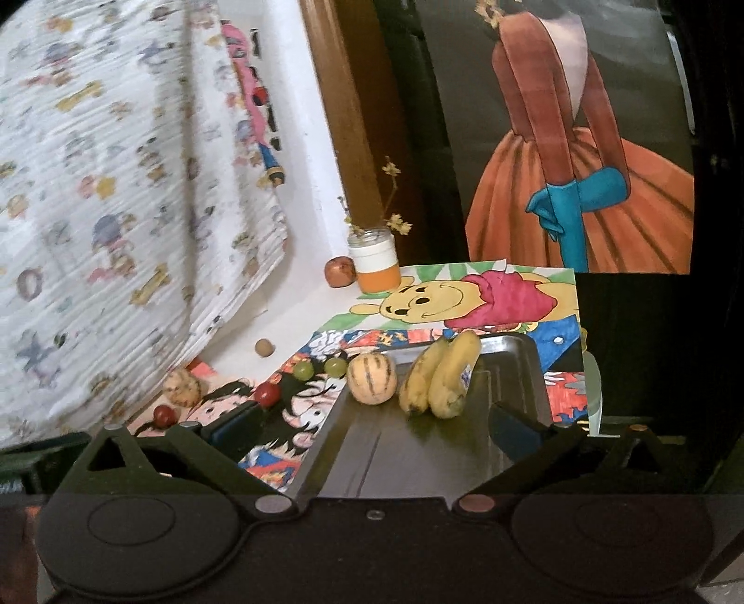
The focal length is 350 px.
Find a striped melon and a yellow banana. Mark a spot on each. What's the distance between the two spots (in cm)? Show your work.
Striped melon: pixel (370, 374), depth ~ 32.0 cm
Yellow banana: pixel (450, 382), depth ~ 29.4 cm
Difference in the image plane ~ 7.0 cm
Depth difference = 32.0 - 29.4 = 2.6 cm
Distance = sqrt(difference in the image plane**2 + depth difference**2) = sqrt(7.0**2 + 2.6**2) = 7.5 cm
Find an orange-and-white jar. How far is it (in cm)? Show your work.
Position in the image: (373, 254)
Edges: (368, 229), (380, 292)
Span in the image = sqrt((380 - 368)**2 + (292 - 229)**2) = 64 px
True span ~ 11.3 cm
Depth = focal length * true span / span in the image = 350 * 11.3 / 64 = 61.8 cm
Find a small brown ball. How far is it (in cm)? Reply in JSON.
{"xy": [264, 349], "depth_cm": 49.1}
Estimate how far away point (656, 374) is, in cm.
72.7
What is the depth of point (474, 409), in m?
0.299
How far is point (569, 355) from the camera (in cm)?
32.0
